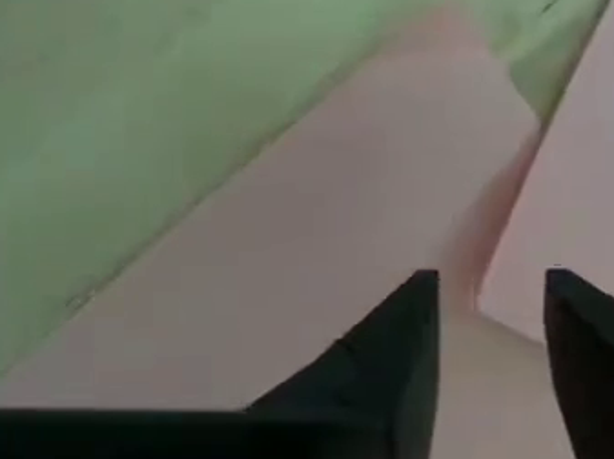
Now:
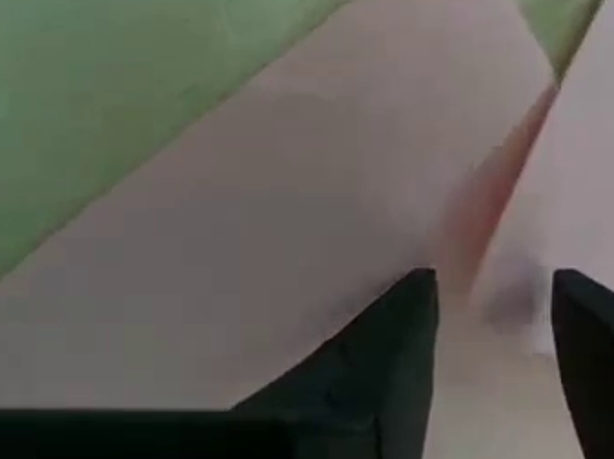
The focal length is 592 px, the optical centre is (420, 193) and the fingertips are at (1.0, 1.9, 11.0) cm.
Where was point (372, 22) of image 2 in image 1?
[383, 83]
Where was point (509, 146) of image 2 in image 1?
[502, 178]
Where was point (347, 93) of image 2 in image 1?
[365, 138]
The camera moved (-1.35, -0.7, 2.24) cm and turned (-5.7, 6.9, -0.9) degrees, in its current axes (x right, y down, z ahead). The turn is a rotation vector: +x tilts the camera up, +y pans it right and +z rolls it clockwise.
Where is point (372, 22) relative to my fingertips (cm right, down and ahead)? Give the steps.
Same point in image 1: (383, 83)
Lens distortion: small
With the camera's turn undone = (383, 83) rotated by (5.7, -6.9, 0.9) degrees = (311, 17)
Shift in x = 311 - 372 = -61 px
Pixels from centre = 311 - 420 = -109 px
Depth = (focal length · move right - pixels from centre · move ahead) / shift = (592 · (-1.35) - (-109) · 2.24) / (-61) = (-799.2 - (-244.16)) / (-61) = -555.04 / (-61) = 9.1 cm
Right of the camera = (x - centre x) · depth / focal length = (372 - 420) · 9.1 / 592 = -0.7 cm
Down from the camera = (y - centre y) · depth / focal length = (22 - 193) · 9.1 / 592 = -2.6 cm
Offset = (right, down, depth) - fingertips = (-0.7, -2.6, 9.1) - (1.0, 1.9, 11.0) = (-1.7, -4.5, -1.9) cm
Is that point where the fingertips would close? no
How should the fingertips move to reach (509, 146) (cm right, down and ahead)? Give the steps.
Same point in image 1: (502, 178)
Lens distortion: small
With the camera's turn undone = (502, 178) rotated by (5.7, -6.9, 0.9) degrees = (431, 120)
Shift in x = 431 - 509 = -78 px
Pixels from centre = 431 - 420 = 11 px
Depth = (focal length · move right - pixels from centre · move ahead) / shift = (592 · (-1.35) - 11 · 2.24) / (-78) = (-799.2 - 24.64) / (-78) = -823.84 / (-78) = 10.6 cm
Right of the camera = (x - centre x) · depth / focal length = (509 - 420) · 10.6 / 592 = 1.6 cm
Down from the camera = (y - centre y) · depth / focal length = (146 - 193) · 10.6 / 592 = -0.8 cm
Offset = (right, down, depth) - fingertips = (1.6, -0.8, 10.6) - (1.0, 1.9, 11.0) = (0.6, -2.7, -0.4) cm
Is that point where the fingertips would close? no
